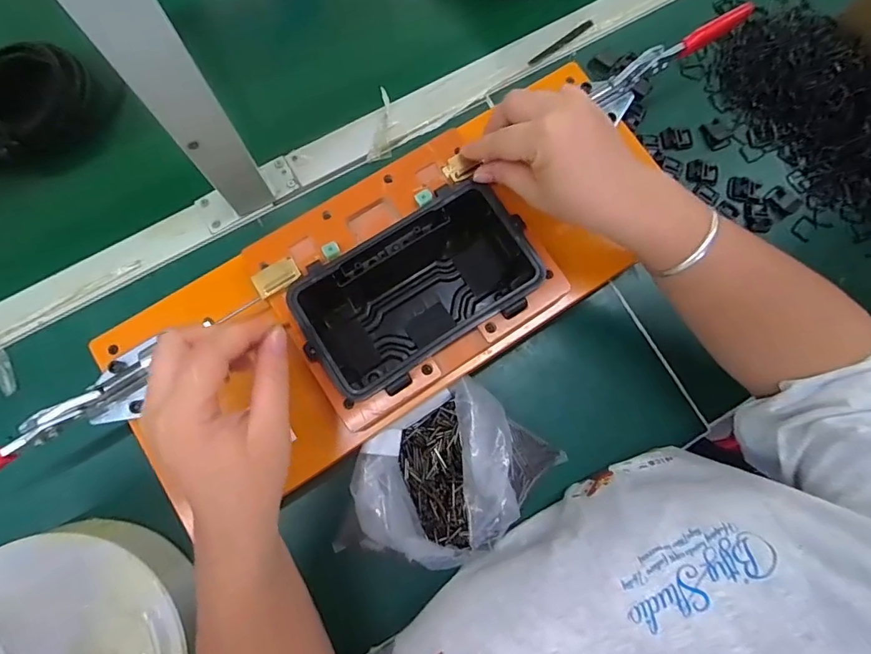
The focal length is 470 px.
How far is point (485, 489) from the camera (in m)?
0.373
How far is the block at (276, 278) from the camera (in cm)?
34.3
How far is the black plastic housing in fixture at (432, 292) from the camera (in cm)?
38.2
